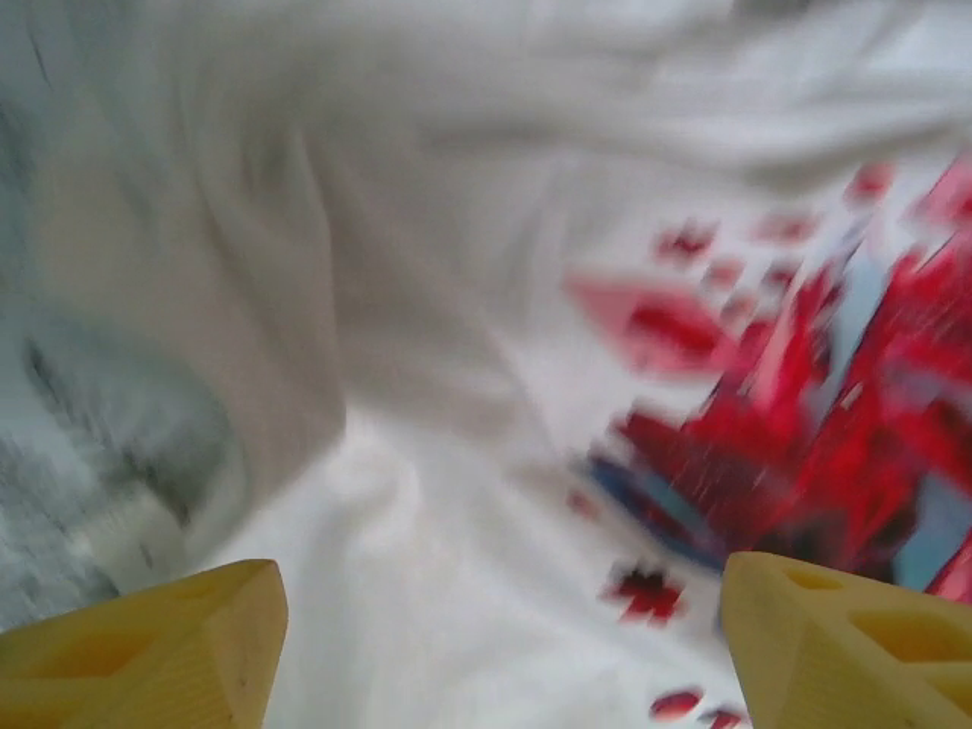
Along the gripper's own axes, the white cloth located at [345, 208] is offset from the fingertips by 4.1 cm to the left, 4.0 cm up and 9.1 cm forward.
